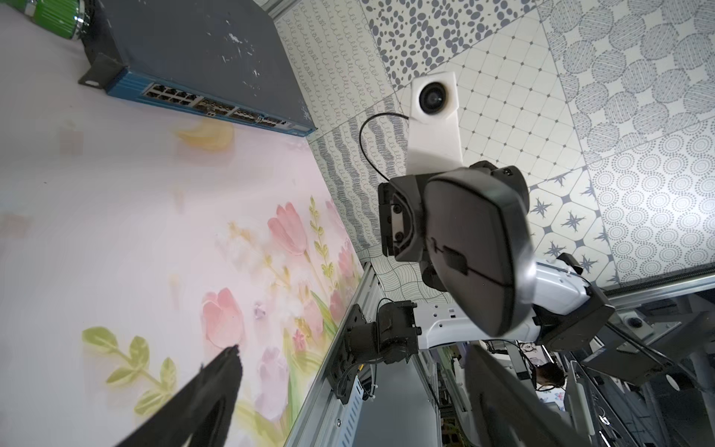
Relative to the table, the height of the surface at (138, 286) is 0.0 centimeters.
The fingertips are 22.4 centimeters off the table.
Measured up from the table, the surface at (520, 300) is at 28.5 centimeters.
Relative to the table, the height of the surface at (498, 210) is 28.9 centimeters.
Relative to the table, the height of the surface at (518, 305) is 28.4 centimeters.
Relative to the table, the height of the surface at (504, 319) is 27.9 centimeters.
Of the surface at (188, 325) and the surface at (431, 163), the surface at (431, 163) is higher.
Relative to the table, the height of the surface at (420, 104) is 28.5 centimeters.
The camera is 27.5 centimeters above the table.
